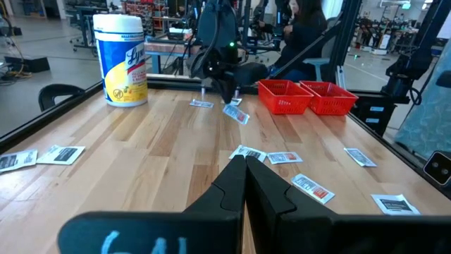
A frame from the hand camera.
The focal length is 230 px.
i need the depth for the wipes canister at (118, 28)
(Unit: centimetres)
Approximately 50.1cm
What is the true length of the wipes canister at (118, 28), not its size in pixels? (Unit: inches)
Approximately 8.3in
